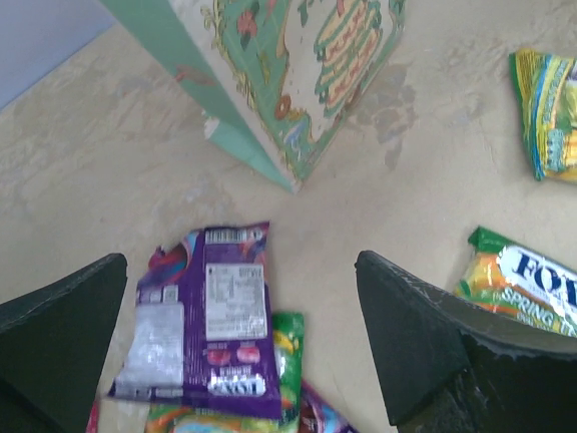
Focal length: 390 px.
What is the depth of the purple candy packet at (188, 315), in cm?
30.8
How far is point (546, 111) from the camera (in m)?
0.344
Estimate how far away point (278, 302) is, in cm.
35.5
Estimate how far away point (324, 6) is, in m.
0.244
